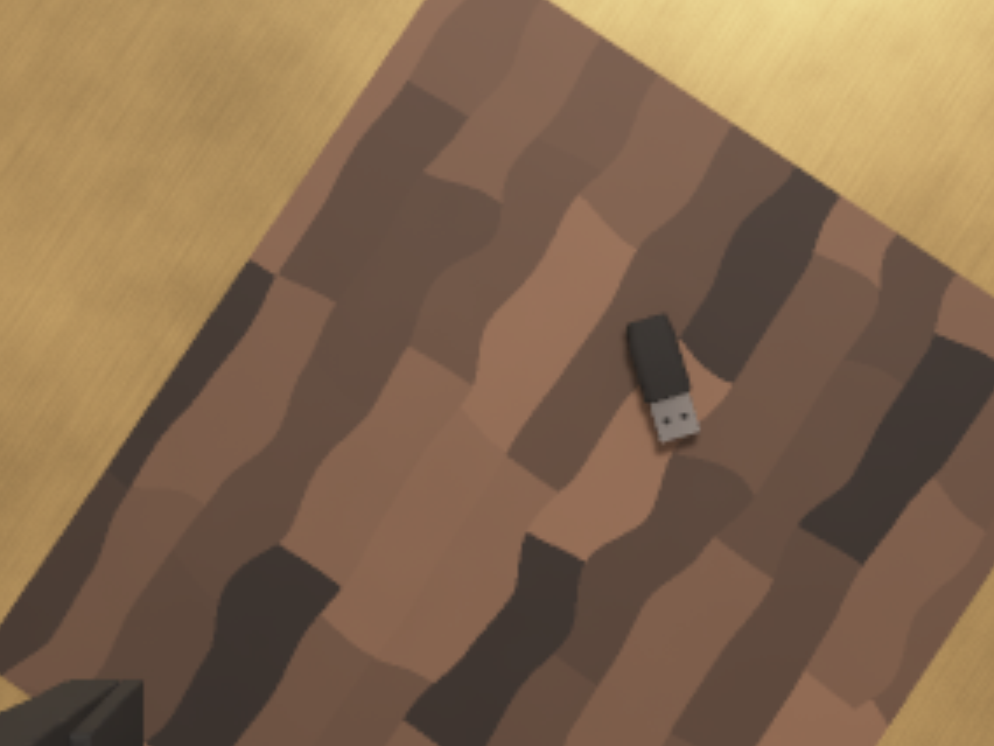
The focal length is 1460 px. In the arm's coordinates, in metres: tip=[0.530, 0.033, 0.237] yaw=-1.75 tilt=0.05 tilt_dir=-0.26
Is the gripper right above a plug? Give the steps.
Plug: at (663, 376)
Where the gripper would land: (579, 461)
Offset right in the picture ≈ 0.025 m
Offset up in the picture ≈ 0.024 m
Picture right, in the arm's axes = (cos(yaw), sin(yaw)) = (cos(-1.75), sin(-1.75)) = (-0.178, -0.984)
Picture up, in the arm's axes = (-sin(yaw), cos(yaw)) = (0.984, -0.178)
Move = offset right * picture right + offset up * picture up = 0.025 * (-0.178, -0.984) + 0.024 * (0.984, -0.178) = (0.019, -0.029) m
New position = tip + move = (0.530, 0.033) + (0.019, -0.029) = (0.549, 0.004) m
Length of the move = sqrt(0.019^2 + (-0.029)^2) = 0.035 m
Lined up (within 0.02 m)? 0.035 >= 0.02, so no
